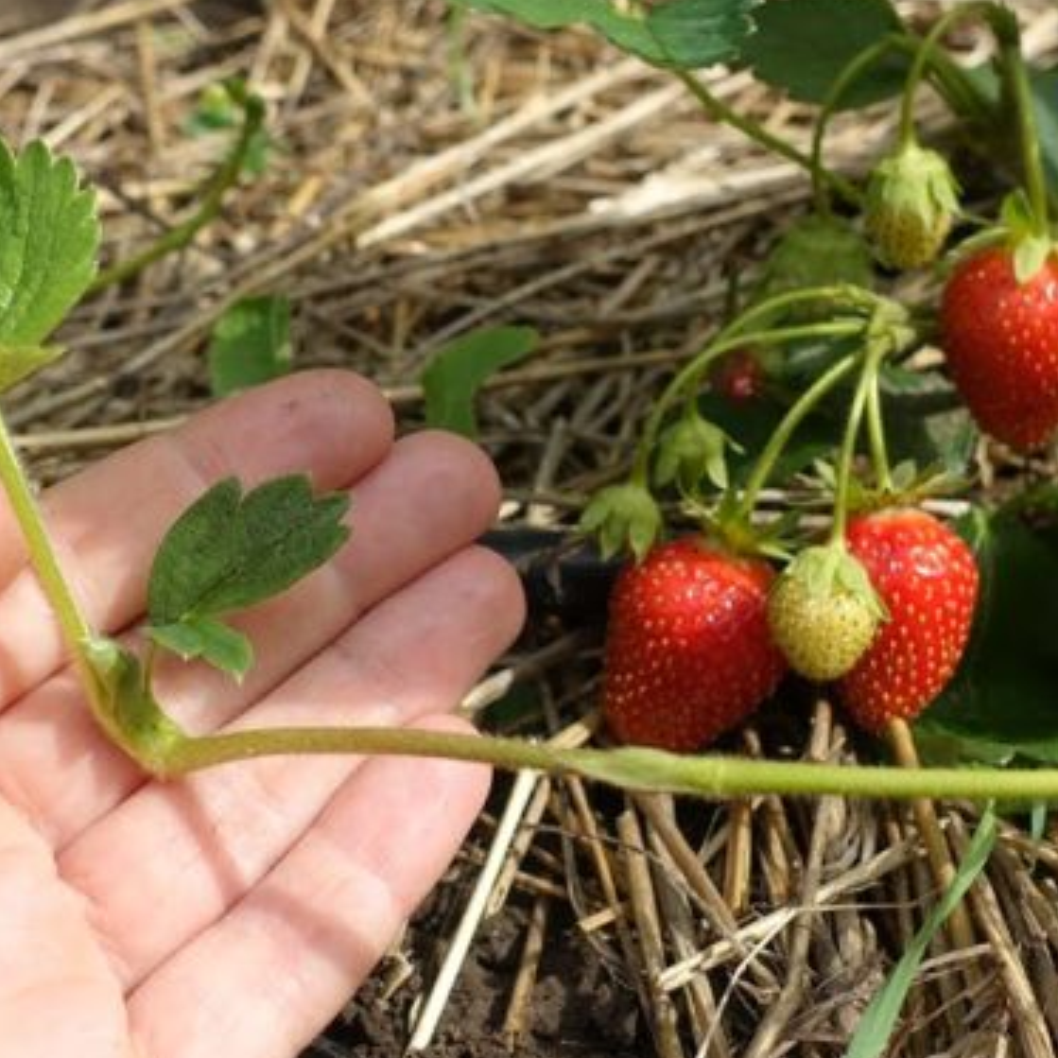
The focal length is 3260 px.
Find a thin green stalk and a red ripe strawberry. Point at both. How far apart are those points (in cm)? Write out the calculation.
Thin green stalk: pixel (914, 781), depth: about 40.3 cm
Red ripe strawberry: pixel (909, 614), depth: about 46.2 cm
Offset across the image: about 2.0 cm
Depth offset = 46.2 - 40.3 = 5.9 cm
Straight-line distance = sqrt(offset across the image^2 + depth offset^2) = sqrt(2.0^2 + 5.9^2) = 6.2 cm
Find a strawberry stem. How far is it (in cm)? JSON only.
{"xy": [32, 523], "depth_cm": 43.1}
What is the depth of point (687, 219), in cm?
61.7
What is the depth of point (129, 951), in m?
0.443
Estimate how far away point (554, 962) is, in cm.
47.3
